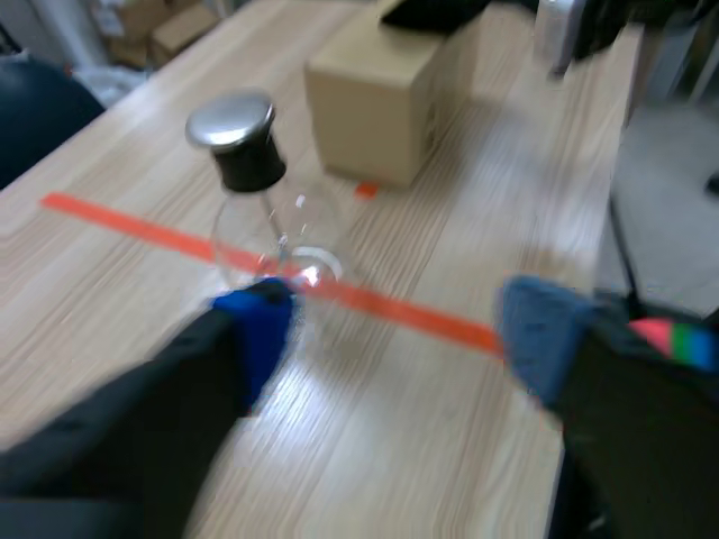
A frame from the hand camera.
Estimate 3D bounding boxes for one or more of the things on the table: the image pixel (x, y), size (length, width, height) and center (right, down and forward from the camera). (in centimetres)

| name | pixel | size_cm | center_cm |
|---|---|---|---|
| clear glass bottle | [267, 225] | [8.1, 5.0, 15.2] | [-5.5, -2.8, 28.9] |

